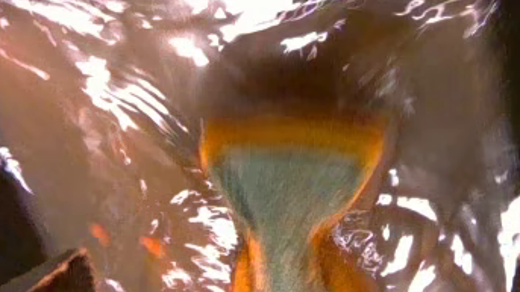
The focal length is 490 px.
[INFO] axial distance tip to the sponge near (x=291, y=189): 4.4 cm
